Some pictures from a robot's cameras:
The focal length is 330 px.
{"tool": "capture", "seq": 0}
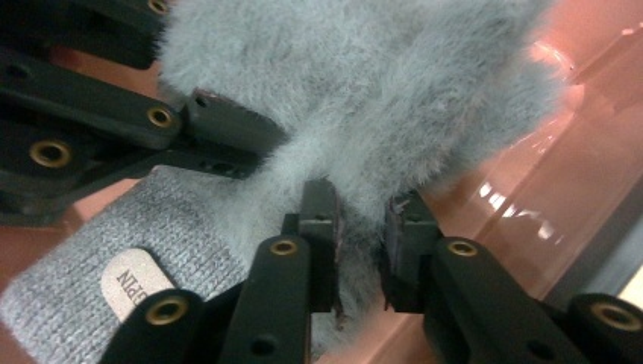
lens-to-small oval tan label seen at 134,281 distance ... 7.8 cm
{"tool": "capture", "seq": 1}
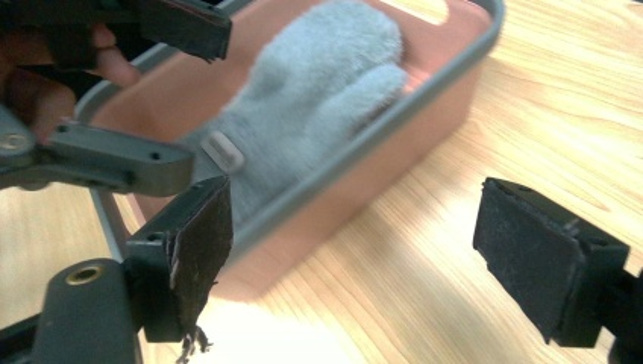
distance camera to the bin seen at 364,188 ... 22.0 cm
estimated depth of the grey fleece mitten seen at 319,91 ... 22.8 cm
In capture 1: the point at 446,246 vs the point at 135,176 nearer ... the point at 135,176
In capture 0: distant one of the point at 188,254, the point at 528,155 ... the point at 528,155
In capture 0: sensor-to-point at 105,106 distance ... 6.7 cm
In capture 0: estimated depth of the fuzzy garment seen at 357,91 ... 8.9 cm
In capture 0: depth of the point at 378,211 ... 8.8 cm
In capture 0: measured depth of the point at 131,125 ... 7.0 cm
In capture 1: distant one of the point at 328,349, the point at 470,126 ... the point at 470,126
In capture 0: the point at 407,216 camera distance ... 7.8 cm
